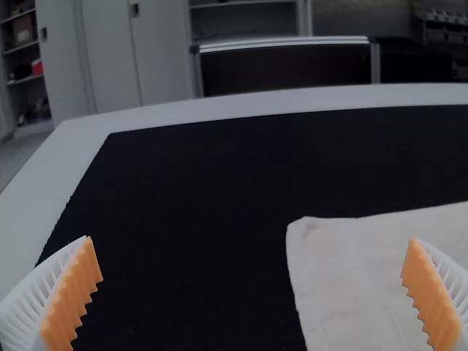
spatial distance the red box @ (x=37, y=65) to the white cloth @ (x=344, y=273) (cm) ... 386.8
